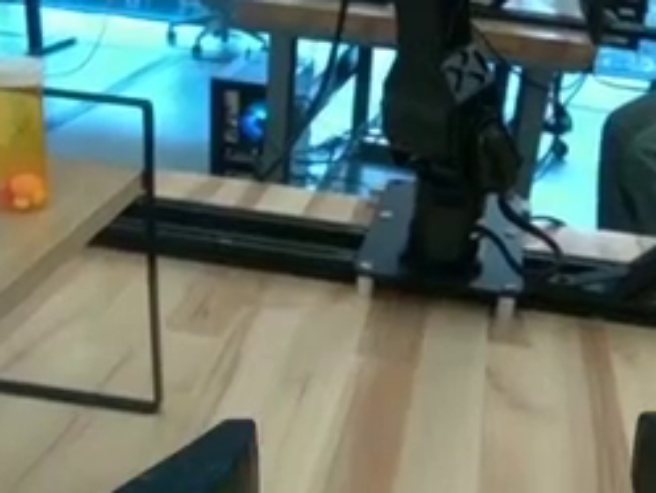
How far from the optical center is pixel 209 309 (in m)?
0.607

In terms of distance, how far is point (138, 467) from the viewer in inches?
17.58

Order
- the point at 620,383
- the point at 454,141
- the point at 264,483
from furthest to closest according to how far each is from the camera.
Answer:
the point at 454,141 > the point at 620,383 > the point at 264,483

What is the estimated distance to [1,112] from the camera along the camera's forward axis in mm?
355

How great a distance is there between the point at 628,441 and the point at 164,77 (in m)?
3.486

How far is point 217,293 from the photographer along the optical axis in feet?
2.064

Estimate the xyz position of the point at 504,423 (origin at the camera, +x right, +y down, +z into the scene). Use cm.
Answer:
(10.6, 10.6, 50.2)

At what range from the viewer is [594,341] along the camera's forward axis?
0.603m

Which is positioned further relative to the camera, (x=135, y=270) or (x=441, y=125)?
(x=135, y=270)

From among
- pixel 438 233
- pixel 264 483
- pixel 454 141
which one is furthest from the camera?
pixel 438 233

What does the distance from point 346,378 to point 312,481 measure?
103 millimetres

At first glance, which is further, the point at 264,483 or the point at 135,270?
the point at 135,270

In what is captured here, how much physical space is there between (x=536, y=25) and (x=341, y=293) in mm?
1353

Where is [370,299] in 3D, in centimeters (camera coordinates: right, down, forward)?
(3.2, 4.0, 64.0)

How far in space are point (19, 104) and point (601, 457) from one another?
1.167ft

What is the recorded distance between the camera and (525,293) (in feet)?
2.095

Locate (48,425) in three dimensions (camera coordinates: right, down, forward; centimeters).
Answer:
(-15.4, 10.0, 47.3)

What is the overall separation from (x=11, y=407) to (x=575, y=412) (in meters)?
0.335

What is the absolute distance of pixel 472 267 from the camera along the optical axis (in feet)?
2.122

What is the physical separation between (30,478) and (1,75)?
0.204m

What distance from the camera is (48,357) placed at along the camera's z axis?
0.538 m

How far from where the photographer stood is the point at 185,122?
3308 mm

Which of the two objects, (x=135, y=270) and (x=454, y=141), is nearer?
(x=454, y=141)
